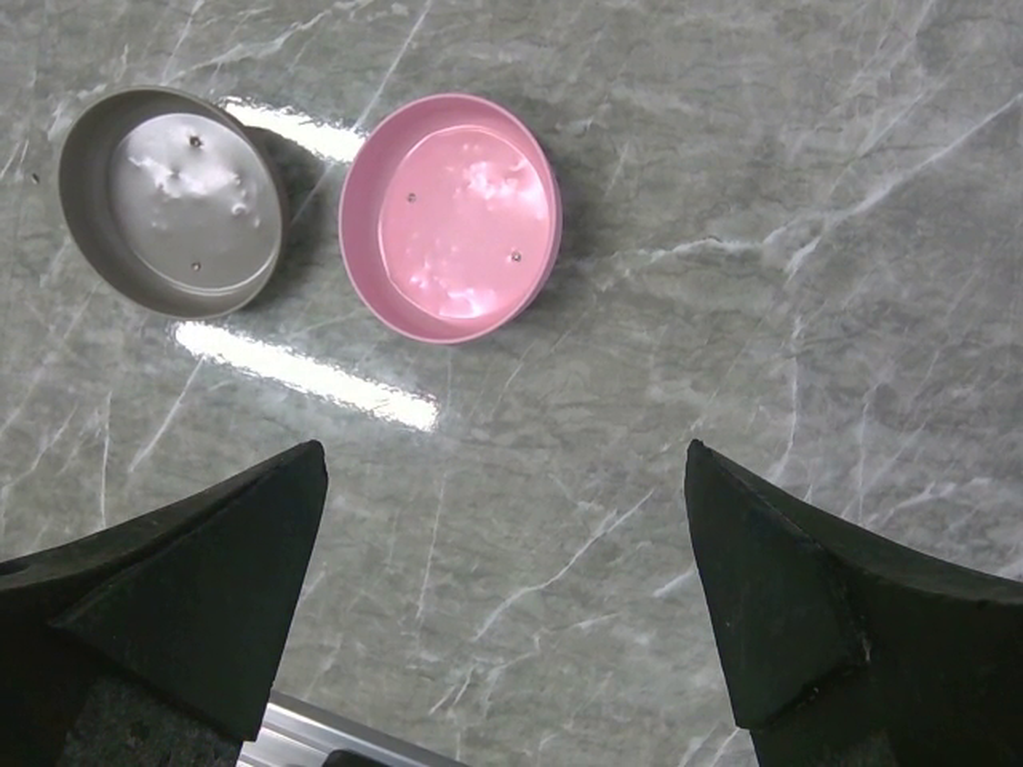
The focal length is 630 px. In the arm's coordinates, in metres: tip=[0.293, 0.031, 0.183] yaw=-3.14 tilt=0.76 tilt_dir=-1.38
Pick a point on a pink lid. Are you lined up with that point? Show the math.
Pink lid: at (451, 216)
Spot straight below the gripper: (575, 372)
Gap right in the picture ≈ -0.061 m
Gap up in the picture ≈ 0.077 m
Picture right, in the arm's axes = (cos(yaw), sin(yaw)) = (cos(-3.14), sin(-3.14)) = (-1.000, -0.002)
Picture up, in the arm's axes = (-sin(yaw), cos(yaw)) = (0.002, -1.000)
Move = gap right × picture right + gap up × picture up = -0.061 × (-1.000, -0.002) + 0.077 × (0.002, -1.000) = (0.061, -0.077) m
Goal = tip + move = (0.293, 0.031) + (0.061, -0.077) = (0.354, -0.046) m
Length of the move = √(0.061² + (-0.077)²) = 0.098 m
Lined up (within 0.02 m)? 0.098 ≥ 0.02, so no
